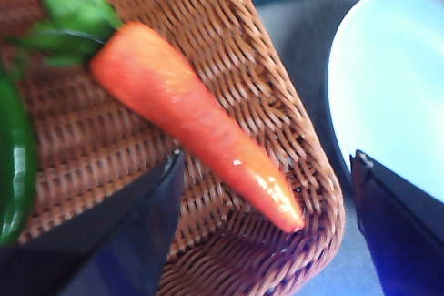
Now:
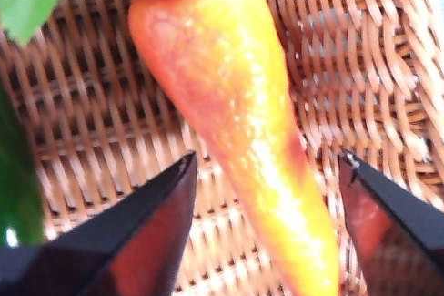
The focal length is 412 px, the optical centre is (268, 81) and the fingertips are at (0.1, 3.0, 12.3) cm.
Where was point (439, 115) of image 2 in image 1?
[273, 68]
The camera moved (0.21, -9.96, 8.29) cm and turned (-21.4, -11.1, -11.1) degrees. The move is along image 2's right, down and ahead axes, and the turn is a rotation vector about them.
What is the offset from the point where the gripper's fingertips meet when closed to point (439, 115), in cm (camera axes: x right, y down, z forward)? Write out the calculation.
Same point in image 1: (273, 68)
Lens distortion: small
With the camera's turn undone = (273, 68) rotated by (21.4, 11.1, 11.1) degrees = (377, -88)
Parallax in y = -88 − 115 = -203 px
Pixels from centre = -88 − 81 = -169 px
Depth = (focal length × move down − pixels from centre × move ahead) ÷ parallax = (412 × (-9.96) − (-169) × 8.29) ÷ (-203) = (-4103.52 − (-1401.01)) ÷ (-203) = -2702.51 ÷ (-203) = 13.3 cm
Right of the camera = (x − centre x) × depth ÷ focal length = (439 − 268) × 13.3 ÷ 412 = 5.5 cm
Down from the camera = (y − centre y) × depth ÷ focal length = (115 − 81) × 13.3 ÷ 412 = 1.1 cm
Offset = (right, down, depth) − fingertips = (5.5, 1.1, 13.3) − (0.1, 3.0, 12.3) = (5.4, -1.9, 1.0) cm
Is that point where the fingertips would close? no
